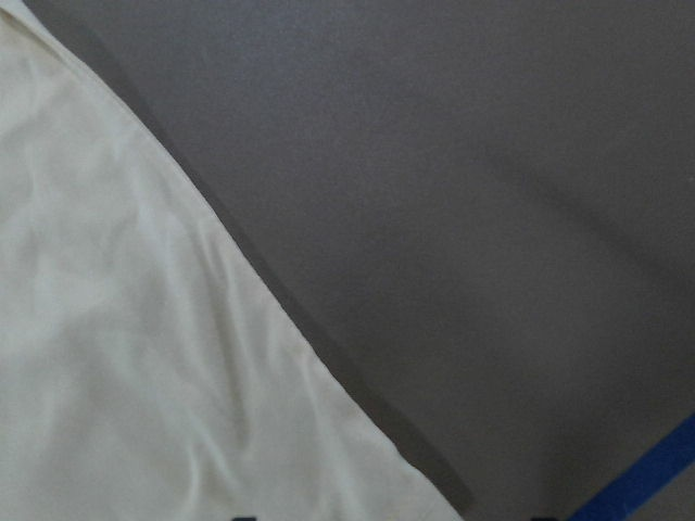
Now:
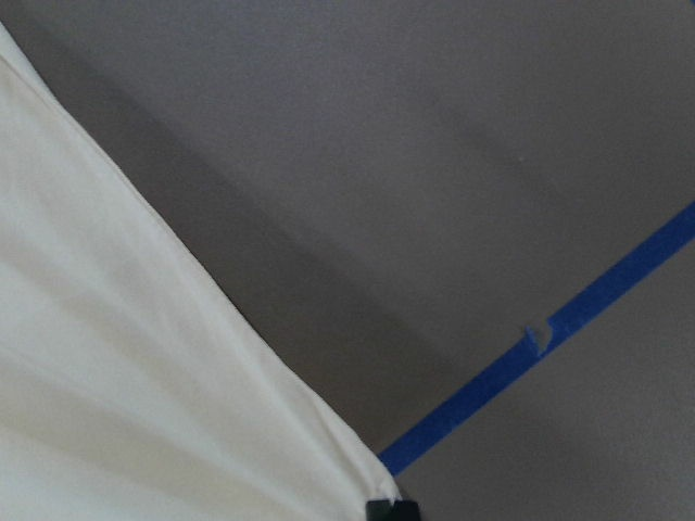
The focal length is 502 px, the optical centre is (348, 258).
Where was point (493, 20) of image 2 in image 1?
[637, 22]
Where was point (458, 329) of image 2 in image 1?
[622, 388]
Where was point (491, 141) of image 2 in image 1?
[646, 159]
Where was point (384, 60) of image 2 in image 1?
[509, 71]
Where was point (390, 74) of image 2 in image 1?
[517, 87]
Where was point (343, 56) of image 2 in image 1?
[460, 70]
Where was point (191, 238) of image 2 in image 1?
[285, 282]
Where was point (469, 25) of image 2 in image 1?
[609, 29]
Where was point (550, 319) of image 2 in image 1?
out of view
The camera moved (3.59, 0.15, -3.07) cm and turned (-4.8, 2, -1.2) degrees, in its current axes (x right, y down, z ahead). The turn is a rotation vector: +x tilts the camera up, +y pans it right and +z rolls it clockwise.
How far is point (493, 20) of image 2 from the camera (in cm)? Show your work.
Same point in image 1: (637, 22)
Lens distortion: small
Without the rotation = (637, 22) rotated by (4.8, -2, 1.2) degrees = (631, -20)
Parallax in x = 631 - 493 = 138 px
Pixels from centre = 631 - 348 = 283 px
Depth = (focal length * move right - pixels from centre * move ahead) / parallax = (502 * 3.59 - 283 * (-3.07)) / 138 = (1802.18 - (-868.81)) / 138 = 2670.99 / 138 = 19.4 cm
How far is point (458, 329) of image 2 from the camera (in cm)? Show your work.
Same point in image 1: (622, 388)
Lens distortion: small
Without the rotation = (622, 388) rotated by (4.8, -2, 1.2) degrees = (593, 347)
Parallax in x = 593 - 458 = 135 px
Pixels from centre = 593 - 348 = 245 px
Depth = (focal length * move right - pixels from centre * move ahead) / parallax = (502 * 3.59 - 245 * (-3.07)) / 135 = (1802.18 - (-752.15)) / 135 = 2554.33 / 135 = 18.9 cm
